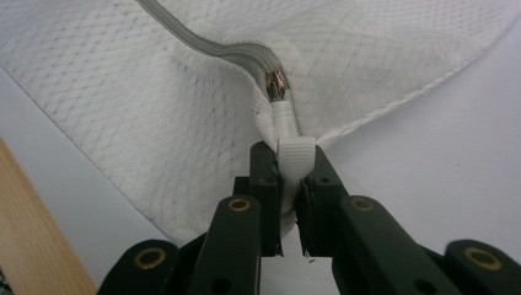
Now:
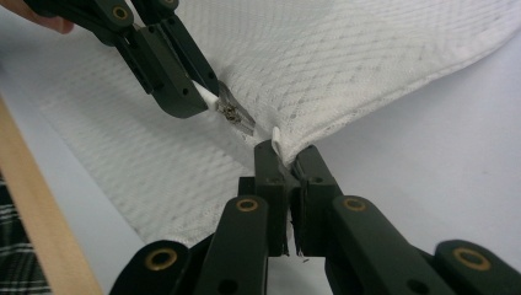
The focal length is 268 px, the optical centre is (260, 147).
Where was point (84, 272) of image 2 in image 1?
[49, 247]
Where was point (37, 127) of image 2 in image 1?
out of view
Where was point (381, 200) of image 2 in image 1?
[376, 185]
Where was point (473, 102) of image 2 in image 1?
[451, 106]
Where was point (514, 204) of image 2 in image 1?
[478, 195]
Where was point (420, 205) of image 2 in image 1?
[408, 192]
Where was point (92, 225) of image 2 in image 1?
[61, 192]
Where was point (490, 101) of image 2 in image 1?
[463, 107]
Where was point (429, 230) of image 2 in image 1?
[415, 214]
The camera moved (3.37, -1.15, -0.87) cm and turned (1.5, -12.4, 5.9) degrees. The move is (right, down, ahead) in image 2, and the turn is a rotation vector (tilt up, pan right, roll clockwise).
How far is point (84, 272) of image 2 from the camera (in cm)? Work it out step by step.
Match in image 1: (49, 247)
Lens distortion: small
Corrected for the turn = (49, 247) rotated by (-1.5, 12.4, -5.9) degrees = (139, 258)
Shift in x = 139 - 84 = 55 px
Pixels from centre = 139 - 260 = -121 px
Depth = (focal length * move right - pixels from centre * move ahead) / shift = (268 * 3.37 - (-121) * (-0.87)) / 55 = (903.16 - 105.27) / 55 = 797.89 / 55 = 14.5 cm
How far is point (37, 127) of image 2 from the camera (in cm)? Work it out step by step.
Match in image 1: out of view, so can't triangulate
Estimated depth ~ 18.7 cm
